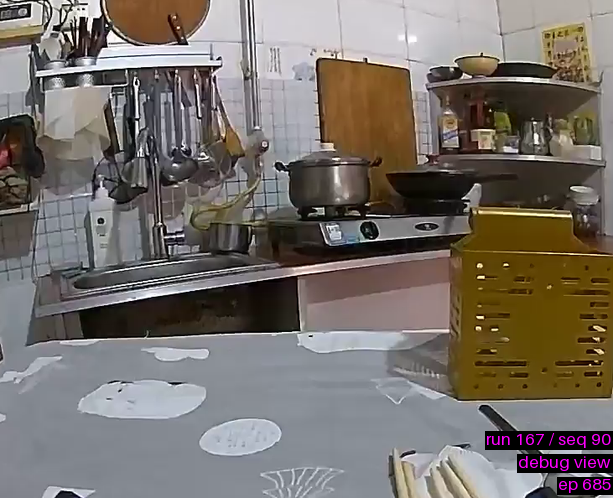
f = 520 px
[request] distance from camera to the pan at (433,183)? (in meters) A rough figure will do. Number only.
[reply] 1.7
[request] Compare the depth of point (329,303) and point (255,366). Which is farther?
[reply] point (329,303)
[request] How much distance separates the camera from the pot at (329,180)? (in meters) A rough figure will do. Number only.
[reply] 1.5
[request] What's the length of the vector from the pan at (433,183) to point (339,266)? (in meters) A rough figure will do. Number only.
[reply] 0.6
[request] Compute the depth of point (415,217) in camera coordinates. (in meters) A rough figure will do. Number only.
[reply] 1.5
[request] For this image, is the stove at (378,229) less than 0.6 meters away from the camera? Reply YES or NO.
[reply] NO.
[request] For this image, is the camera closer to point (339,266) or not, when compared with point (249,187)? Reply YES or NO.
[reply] YES.
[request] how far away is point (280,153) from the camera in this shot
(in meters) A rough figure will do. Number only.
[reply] 1.8
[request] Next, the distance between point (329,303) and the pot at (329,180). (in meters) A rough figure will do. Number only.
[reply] 0.4
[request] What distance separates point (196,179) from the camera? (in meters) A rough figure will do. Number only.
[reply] 1.6
